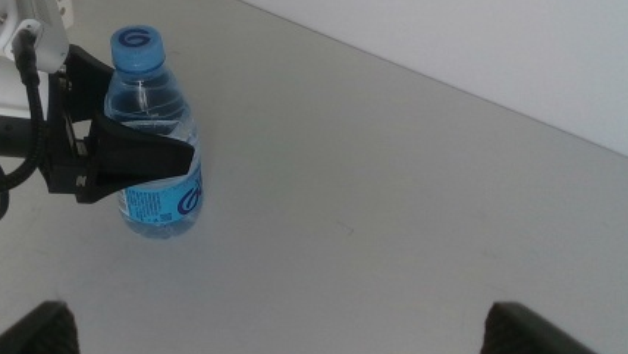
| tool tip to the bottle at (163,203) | 375 millimeters |
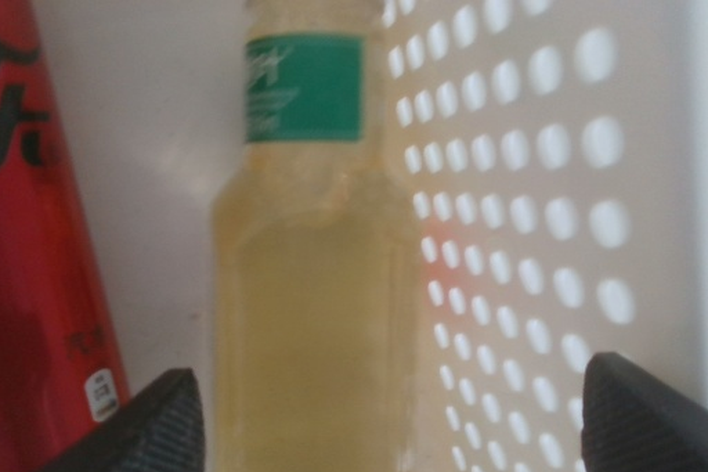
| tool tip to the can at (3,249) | 99 millimeters |
